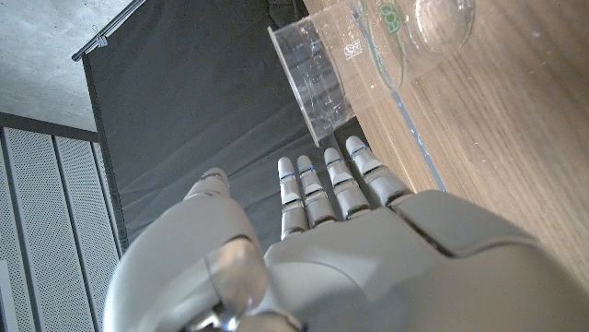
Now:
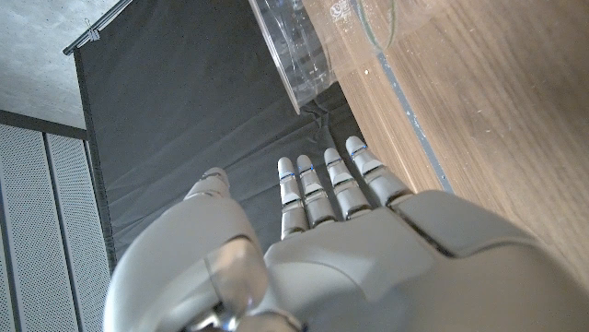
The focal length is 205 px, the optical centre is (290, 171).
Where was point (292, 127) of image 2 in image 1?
[299, 133]
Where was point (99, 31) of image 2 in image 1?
[107, 38]
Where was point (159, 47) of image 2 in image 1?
[167, 53]
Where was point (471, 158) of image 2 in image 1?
[469, 179]
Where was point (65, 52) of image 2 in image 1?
[74, 58]
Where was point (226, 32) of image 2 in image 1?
[233, 39]
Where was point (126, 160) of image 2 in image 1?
[138, 164]
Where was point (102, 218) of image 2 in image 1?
[117, 220]
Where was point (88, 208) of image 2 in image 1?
[99, 210]
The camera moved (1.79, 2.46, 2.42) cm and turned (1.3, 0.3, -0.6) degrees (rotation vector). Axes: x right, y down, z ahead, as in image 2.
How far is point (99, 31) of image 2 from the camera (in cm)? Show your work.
Same point in image 1: (107, 38)
Lens distortion: small, but non-square pixels can throw off triangulation
Estimated depth ≈ 83.7 cm
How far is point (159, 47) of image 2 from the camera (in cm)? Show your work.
Same point in image 1: (167, 53)
Lens distortion: small, but non-square pixels can throw off triangulation
Estimated depth ≈ 73.1 cm
